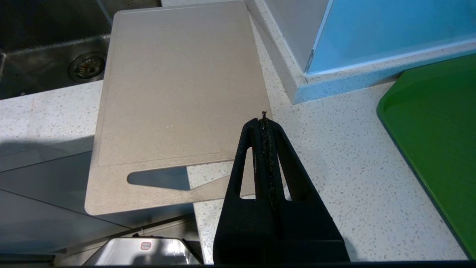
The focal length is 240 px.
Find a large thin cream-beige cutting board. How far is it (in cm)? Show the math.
Pixel: (184, 94)
Endpoints: (99, 113), (267, 99)
Size in pixels = sqrt((267 - 99)^2 + (113 - 99)^2) = 169 px
Actual size: about 24.9 cm
Distance = focal length * actual size / size in pixels = 240 * 24.9 / 169 = 35.4 cm
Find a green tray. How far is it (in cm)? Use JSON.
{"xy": [427, 105], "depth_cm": 34.1}
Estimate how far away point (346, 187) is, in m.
0.288
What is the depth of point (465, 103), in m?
0.341
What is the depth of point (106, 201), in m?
0.286
